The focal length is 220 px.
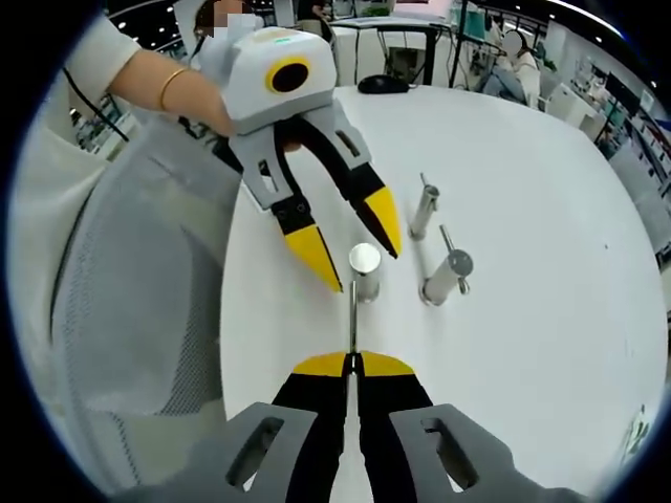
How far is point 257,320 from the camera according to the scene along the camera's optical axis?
7.21 inches

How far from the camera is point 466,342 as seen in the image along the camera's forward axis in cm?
16.1

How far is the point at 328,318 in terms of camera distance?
0.181m

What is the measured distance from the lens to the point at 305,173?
262mm

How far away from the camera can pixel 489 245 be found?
0.657 ft

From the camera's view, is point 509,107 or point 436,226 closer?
point 436,226

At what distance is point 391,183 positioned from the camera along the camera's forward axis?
0.244 metres

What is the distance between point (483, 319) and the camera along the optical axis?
0.552 feet

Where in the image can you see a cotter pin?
(351, 325)

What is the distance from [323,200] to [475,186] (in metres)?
0.190

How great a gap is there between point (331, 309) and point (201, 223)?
0.616ft

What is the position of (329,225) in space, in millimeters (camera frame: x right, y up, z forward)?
(-17, 30, 223)

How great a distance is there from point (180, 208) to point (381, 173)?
0.243 m

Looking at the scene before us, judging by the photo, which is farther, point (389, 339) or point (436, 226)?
point (436, 226)

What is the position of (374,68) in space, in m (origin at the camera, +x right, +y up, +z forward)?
(0.241, 1.598, 1.395)

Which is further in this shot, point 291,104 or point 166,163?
point 166,163

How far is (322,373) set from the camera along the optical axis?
0.081 m

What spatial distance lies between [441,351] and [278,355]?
13.7cm
